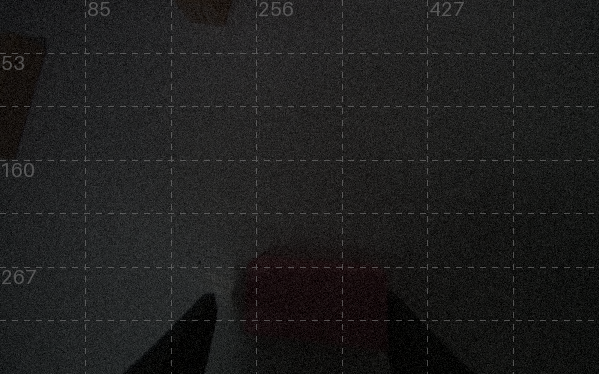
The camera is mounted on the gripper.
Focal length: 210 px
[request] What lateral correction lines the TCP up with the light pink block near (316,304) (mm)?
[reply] right: 7 mm
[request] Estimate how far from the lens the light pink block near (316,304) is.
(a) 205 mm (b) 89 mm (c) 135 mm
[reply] b
